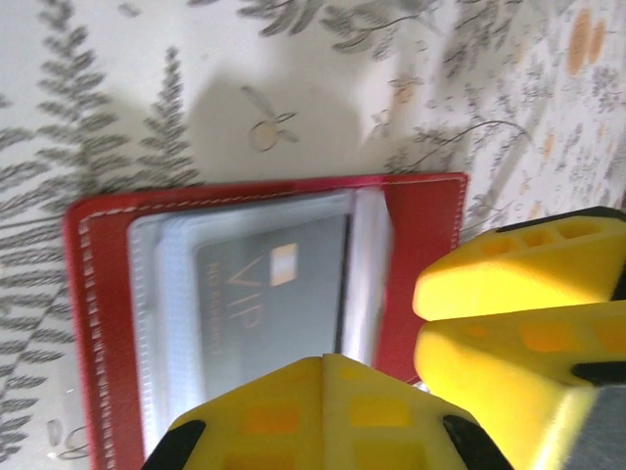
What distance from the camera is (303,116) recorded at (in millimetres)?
111

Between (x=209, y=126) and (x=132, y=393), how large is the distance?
2.73 inches

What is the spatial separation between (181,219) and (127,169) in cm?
1.7

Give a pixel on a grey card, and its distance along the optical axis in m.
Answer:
(269,293), 0.116 m

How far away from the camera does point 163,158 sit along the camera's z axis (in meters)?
0.087

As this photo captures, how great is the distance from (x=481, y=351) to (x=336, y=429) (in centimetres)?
4.0

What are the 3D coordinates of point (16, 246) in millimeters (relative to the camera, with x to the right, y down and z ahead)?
(-58, 2, 72)

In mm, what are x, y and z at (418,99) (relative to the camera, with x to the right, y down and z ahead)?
(39, -52, 146)

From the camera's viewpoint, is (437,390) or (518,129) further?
(518,129)

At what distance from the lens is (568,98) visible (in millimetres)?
265

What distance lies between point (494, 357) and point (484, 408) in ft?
0.043

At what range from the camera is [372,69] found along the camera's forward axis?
0.125 metres

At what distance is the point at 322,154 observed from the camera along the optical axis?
12.0cm

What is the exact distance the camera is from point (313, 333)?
13.6 centimetres

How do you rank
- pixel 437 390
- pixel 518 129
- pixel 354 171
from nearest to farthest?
pixel 437 390 → pixel 354 171 → pixel 518 129

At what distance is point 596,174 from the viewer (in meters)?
0.380

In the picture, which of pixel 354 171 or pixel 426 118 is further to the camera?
pixel 426 118

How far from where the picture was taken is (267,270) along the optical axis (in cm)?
11.4
